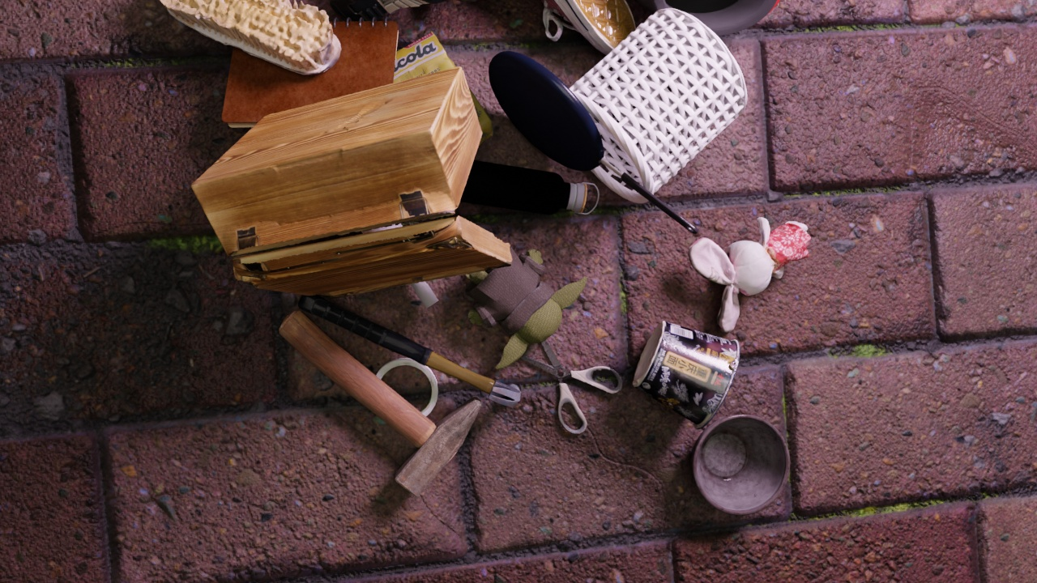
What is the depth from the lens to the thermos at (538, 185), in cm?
106.2
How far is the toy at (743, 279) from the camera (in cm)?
109.4
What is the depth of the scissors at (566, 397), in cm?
109.8
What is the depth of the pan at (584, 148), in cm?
97.8
